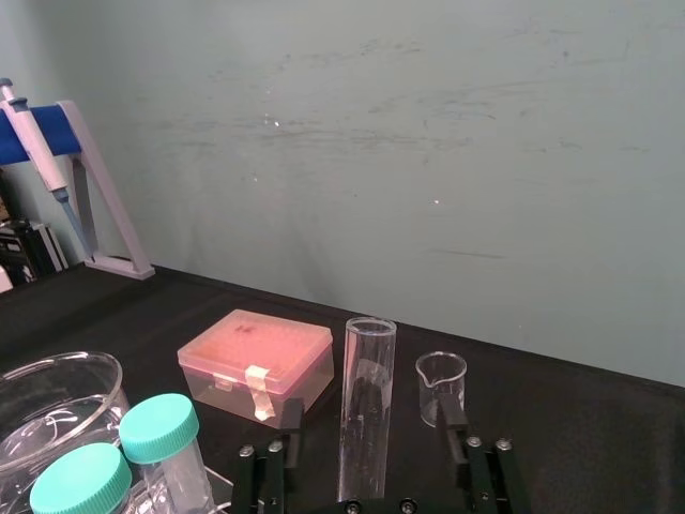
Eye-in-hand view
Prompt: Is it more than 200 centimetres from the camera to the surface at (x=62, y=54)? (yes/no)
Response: No

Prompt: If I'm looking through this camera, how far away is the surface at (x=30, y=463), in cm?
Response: Approximately 19.4 centimetres

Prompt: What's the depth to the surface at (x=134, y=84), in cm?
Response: Approximately 99.2 centimetres

